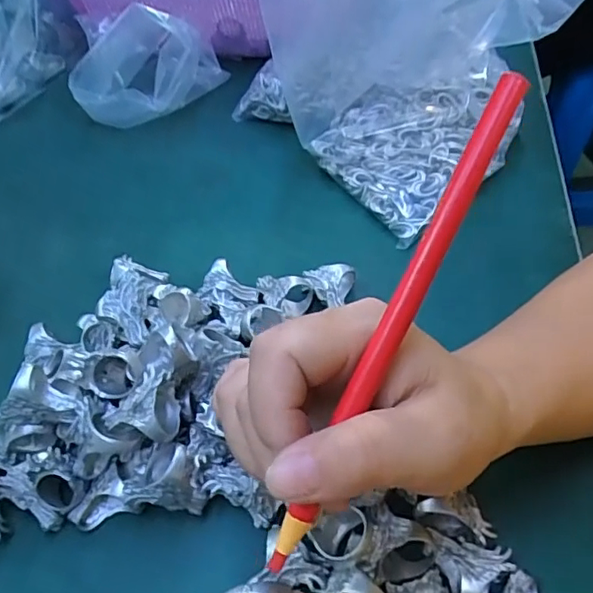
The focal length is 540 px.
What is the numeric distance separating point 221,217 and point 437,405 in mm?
284

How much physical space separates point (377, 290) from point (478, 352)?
130 mm

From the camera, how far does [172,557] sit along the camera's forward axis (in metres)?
0.266

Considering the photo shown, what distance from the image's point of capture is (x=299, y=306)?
0.351 m

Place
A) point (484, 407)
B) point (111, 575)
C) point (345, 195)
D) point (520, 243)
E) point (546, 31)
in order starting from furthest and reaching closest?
point (345, 195) → point (520, 243) → point (546, 31) → point (111, 575) → point (484, 407)

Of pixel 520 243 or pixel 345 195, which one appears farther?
pixel 345 195

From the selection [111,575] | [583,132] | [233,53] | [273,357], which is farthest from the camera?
[583,132]

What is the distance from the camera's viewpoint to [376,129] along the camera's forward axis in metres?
0.413

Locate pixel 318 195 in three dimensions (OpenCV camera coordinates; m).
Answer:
(0.016, -0.077, 0.414)

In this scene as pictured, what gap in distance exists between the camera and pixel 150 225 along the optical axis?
16.49 inches

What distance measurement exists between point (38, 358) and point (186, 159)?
0.689ft

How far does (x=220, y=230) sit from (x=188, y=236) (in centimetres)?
2.4

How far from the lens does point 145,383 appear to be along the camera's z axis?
26.3cm

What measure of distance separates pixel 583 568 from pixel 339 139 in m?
0.313

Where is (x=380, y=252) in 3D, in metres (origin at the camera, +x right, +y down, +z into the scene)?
(0.059, -0.031, 0.379)

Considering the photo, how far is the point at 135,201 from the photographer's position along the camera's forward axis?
434mm

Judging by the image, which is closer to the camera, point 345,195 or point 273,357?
point 273,357

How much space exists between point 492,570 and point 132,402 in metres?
0.179

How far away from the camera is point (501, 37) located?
0.328 m

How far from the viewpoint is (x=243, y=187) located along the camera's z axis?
43.3cm

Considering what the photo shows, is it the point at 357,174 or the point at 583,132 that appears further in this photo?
the point at 583,132

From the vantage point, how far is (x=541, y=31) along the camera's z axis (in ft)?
1.042

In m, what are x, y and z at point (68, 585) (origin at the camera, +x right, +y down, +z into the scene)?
(-0.111, 0.141, 0.264)
